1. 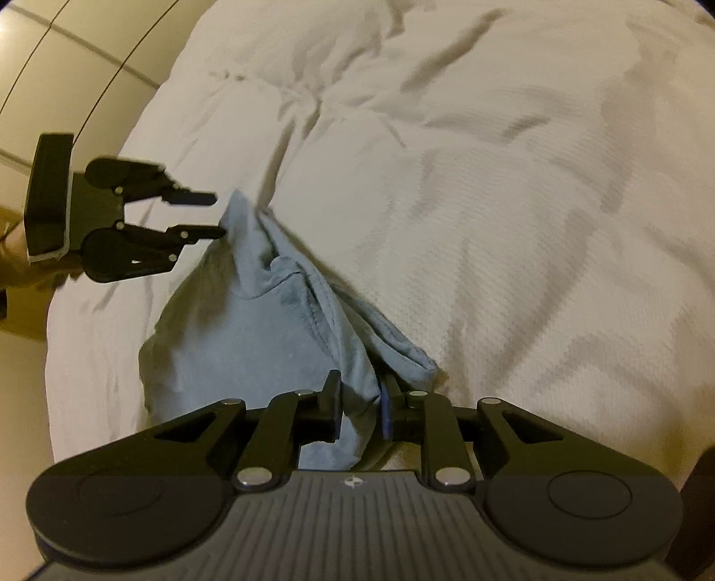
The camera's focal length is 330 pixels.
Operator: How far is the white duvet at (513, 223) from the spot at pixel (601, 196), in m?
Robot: 0.056m
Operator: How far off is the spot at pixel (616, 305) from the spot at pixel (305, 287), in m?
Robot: 0.184m
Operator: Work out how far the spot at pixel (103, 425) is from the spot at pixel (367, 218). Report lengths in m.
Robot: 0.573m
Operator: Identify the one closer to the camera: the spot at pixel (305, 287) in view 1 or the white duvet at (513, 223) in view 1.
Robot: the white duvet at (513, 223) in view 1
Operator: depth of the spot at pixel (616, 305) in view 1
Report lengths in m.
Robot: 0.121m
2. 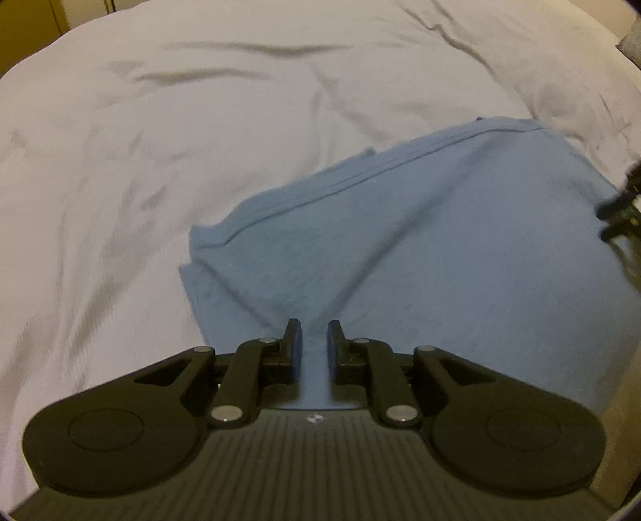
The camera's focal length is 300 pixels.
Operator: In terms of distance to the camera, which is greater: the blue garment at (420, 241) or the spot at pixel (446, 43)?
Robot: the spot at pixel (446, 43)
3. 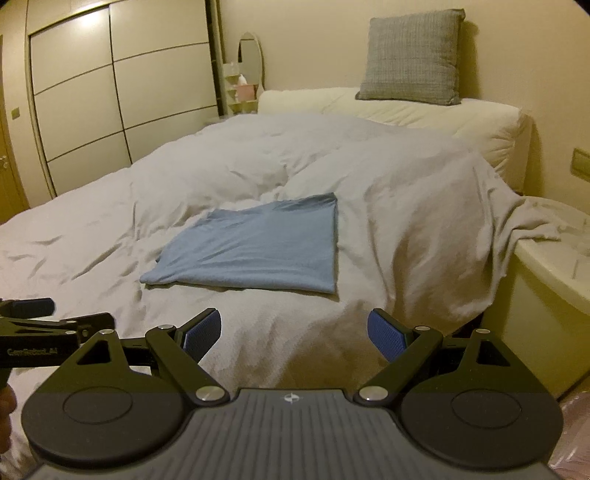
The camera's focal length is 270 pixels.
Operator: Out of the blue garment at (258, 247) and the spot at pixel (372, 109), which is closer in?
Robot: the blue garment at (258, 247)
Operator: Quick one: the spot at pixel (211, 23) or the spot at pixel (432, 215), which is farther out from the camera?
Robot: the spot at pixel (211, 23)
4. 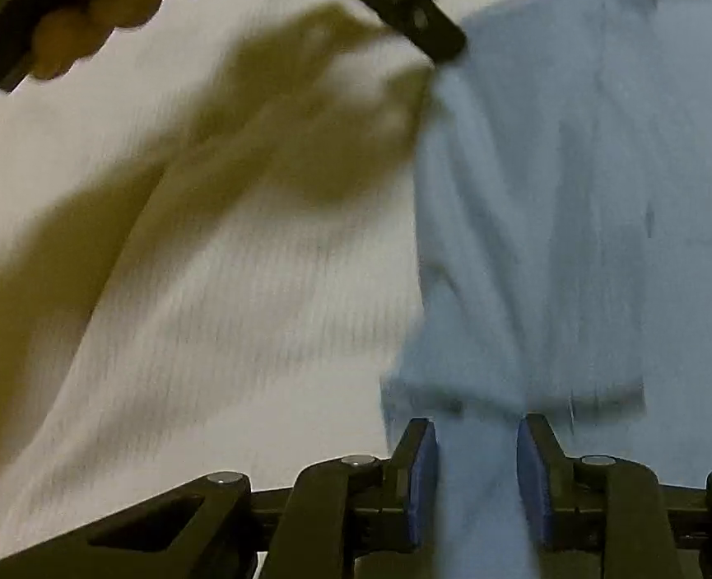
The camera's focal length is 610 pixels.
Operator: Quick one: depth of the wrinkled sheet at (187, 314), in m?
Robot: 0.193m
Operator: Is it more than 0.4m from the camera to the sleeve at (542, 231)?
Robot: no
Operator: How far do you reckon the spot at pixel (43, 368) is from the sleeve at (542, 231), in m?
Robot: 0.184m
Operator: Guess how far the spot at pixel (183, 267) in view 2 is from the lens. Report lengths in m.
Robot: 0.180m
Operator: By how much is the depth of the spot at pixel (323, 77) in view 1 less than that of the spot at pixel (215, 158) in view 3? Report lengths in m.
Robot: 0.437m
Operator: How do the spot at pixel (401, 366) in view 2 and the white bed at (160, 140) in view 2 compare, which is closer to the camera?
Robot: the spot at pixel (401, 366) in view 2
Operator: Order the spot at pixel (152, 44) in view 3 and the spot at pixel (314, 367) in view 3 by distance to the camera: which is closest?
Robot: the spot at pixel (314, 367) in view 3
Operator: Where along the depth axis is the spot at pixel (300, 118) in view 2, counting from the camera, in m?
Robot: 0.250m
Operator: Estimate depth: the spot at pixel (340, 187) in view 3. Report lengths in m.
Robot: 0.509m
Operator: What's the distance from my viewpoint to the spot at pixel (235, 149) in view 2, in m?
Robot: 0.225m
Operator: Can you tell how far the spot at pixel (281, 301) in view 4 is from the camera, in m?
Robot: 0.180m
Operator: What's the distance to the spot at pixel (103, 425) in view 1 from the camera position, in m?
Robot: 0.436m
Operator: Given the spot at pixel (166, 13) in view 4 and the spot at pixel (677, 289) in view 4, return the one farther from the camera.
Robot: the spot at pixel (166, 13) in view 4
